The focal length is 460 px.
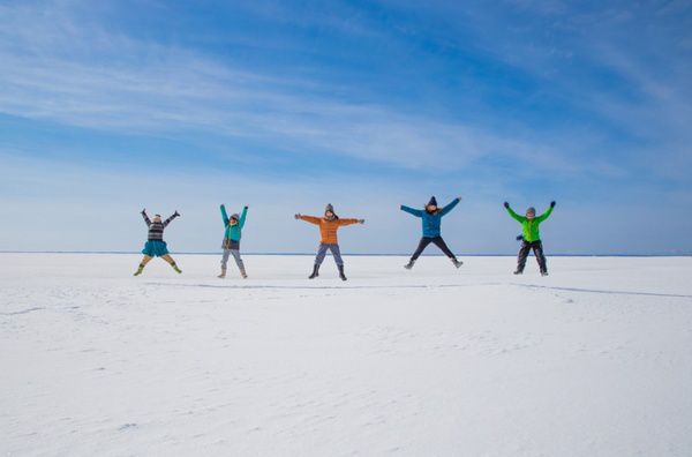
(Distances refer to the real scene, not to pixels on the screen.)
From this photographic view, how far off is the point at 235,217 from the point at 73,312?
777cm

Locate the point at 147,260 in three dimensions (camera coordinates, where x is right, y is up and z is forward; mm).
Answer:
(-5848, -932, 13438)

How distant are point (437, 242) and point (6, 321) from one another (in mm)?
10467

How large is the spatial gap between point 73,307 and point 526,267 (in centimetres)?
1871

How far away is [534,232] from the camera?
1374 centimetres

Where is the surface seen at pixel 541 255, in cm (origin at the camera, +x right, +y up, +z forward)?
(571, -79, 1334)

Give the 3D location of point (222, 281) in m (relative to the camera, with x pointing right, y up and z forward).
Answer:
(-3.04, -1.29, 11.21)

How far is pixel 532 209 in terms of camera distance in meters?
13.8

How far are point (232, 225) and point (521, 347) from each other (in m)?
10.5

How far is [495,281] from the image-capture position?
424 inches

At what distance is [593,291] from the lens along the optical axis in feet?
26.1

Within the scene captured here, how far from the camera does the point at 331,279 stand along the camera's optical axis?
12094mm

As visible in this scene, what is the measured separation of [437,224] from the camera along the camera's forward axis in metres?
13.5

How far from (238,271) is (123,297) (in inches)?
351

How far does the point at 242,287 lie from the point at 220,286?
23.8 inches

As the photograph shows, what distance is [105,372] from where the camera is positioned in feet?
11.4

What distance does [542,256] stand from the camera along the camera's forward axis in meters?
13.0

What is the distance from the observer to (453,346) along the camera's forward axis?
4.39 metres
